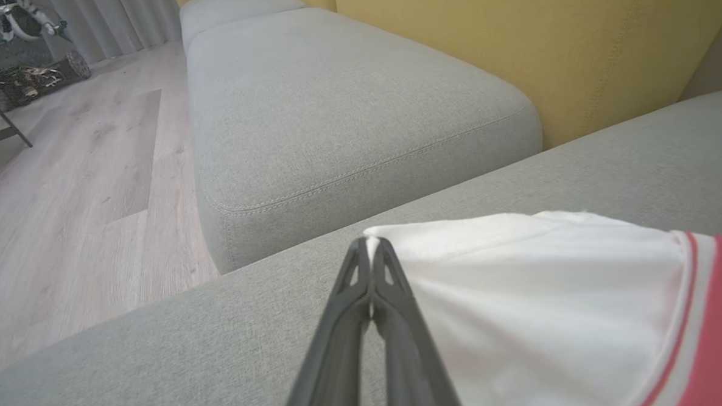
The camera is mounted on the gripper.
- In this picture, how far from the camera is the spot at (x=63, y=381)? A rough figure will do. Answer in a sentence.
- From where the picture was taken, the spot at (x=63, y=381) is about 0.20 m away.
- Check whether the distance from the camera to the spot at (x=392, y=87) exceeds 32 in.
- no
